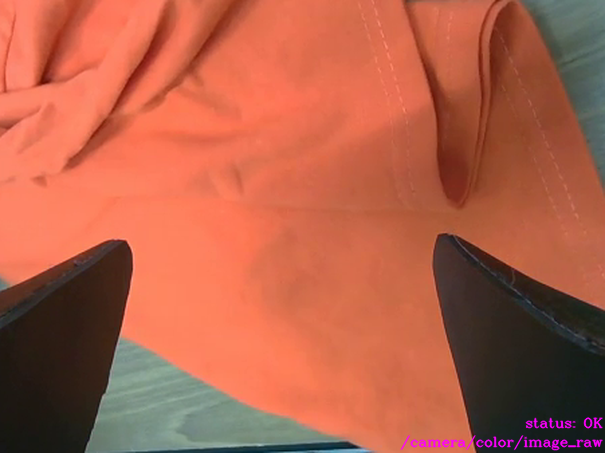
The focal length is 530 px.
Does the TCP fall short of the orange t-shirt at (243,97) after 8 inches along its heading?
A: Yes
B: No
B
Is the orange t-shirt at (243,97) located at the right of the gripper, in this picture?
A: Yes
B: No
B
